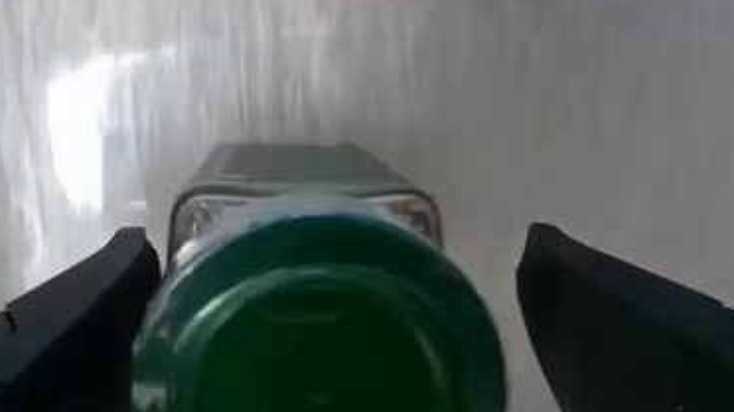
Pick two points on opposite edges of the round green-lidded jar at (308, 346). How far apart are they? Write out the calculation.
Real size ≈ 3.8 cm
Endpoints: (135, 346), (500, 346)
Apparent size = 500 − 135 = 365 px
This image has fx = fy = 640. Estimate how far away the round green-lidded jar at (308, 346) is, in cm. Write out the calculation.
Distance = focal length × real size / apparent size = 640 × 3.8 / 365 = 6.7 cm
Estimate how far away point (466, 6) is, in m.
0.172
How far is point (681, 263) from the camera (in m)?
0.180
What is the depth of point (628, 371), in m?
0.076
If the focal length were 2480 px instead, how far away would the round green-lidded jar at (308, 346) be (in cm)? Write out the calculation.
Distance = focal length × real size / apparent size = 2480 × 3.8 / 365 = 25.8 cm
